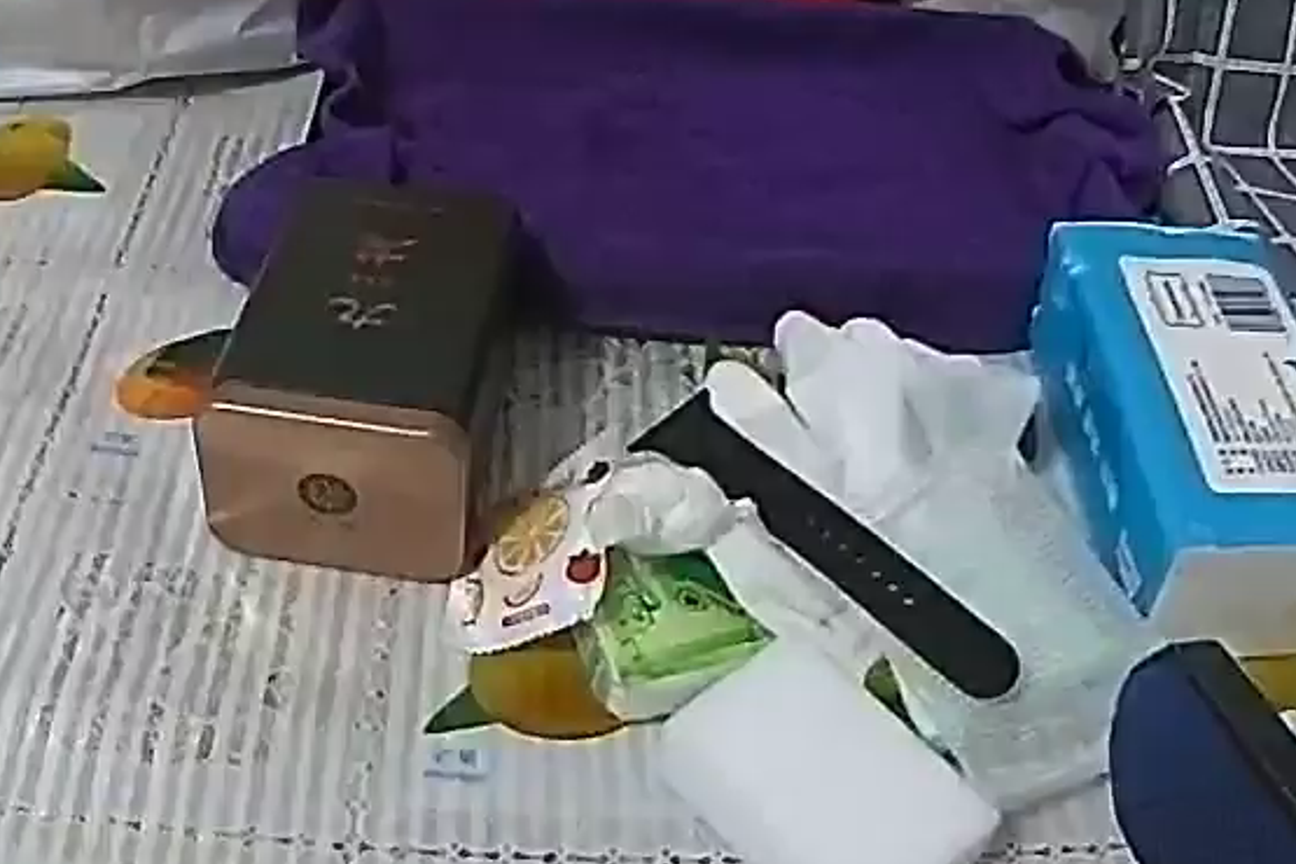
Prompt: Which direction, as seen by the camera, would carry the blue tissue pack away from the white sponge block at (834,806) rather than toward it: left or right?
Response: right

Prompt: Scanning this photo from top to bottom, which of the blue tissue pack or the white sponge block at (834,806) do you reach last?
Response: the white sponge block

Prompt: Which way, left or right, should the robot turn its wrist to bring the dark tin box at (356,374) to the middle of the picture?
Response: left

